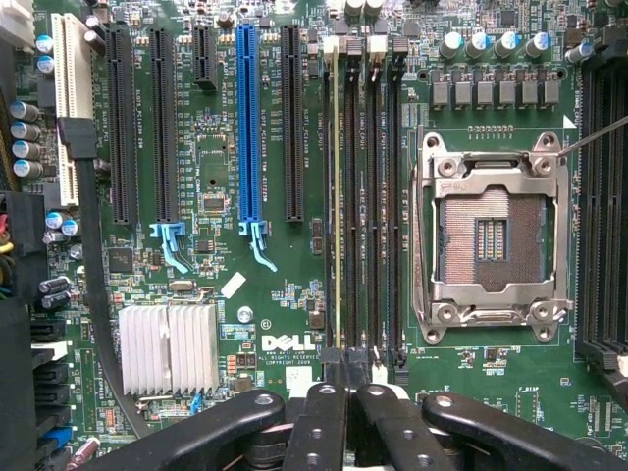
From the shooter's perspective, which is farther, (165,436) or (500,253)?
(500,253)

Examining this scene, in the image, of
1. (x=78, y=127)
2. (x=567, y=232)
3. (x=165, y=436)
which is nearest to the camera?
(x=165, y=436)

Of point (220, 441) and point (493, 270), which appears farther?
point (493, 270)

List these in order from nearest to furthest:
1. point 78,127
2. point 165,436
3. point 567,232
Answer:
point 165,436
point 78,127
point 567,232

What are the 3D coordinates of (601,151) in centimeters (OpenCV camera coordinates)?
(14.0, -4.3, 18.5)

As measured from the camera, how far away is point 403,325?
0.627 feet

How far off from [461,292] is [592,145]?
0.310 ft

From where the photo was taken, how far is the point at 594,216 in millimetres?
186

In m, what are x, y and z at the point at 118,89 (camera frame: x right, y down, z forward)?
(-0.091, -0.071, 0.180)

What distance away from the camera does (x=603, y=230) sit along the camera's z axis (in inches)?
7.41

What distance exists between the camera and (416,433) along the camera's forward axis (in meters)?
0.085

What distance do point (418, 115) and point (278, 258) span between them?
9.7cm

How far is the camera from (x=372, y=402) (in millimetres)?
102

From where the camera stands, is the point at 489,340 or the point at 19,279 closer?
the point at 19,279

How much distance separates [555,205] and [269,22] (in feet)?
0.536

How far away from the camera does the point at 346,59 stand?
0.577ft

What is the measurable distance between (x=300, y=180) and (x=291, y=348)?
0.084m

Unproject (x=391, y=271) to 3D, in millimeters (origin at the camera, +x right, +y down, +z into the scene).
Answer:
(38, 15, 188)

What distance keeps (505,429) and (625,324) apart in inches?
5.71

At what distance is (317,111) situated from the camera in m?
0.187

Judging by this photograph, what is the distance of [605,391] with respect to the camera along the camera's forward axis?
19.4cm

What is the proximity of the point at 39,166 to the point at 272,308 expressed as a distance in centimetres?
13.4

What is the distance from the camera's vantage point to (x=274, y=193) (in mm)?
189
